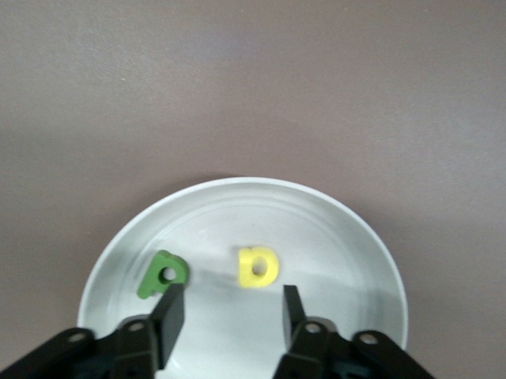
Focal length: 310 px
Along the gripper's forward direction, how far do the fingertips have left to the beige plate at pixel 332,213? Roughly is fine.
1 inch
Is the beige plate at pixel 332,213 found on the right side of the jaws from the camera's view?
Yes
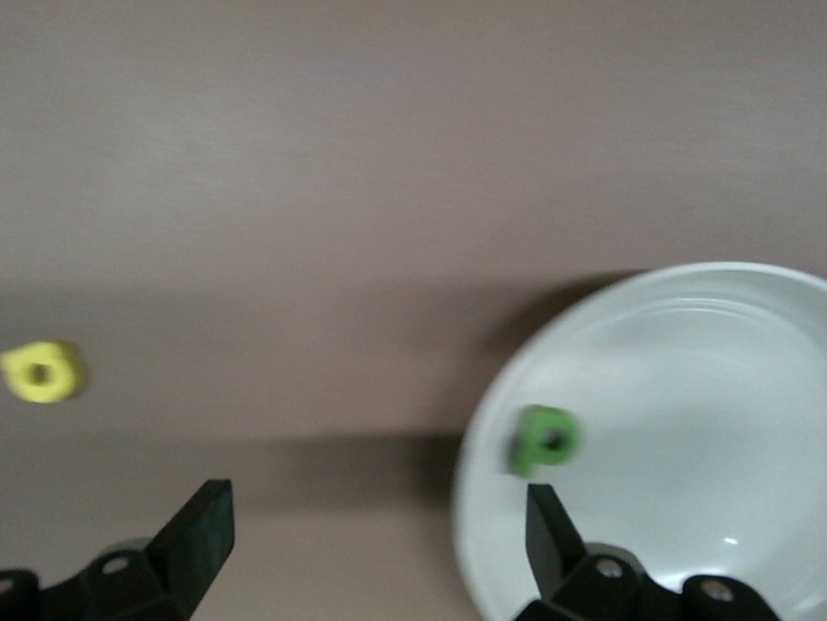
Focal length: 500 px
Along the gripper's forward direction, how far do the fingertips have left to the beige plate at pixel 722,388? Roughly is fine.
2 inches
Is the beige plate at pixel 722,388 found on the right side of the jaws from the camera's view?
Yes
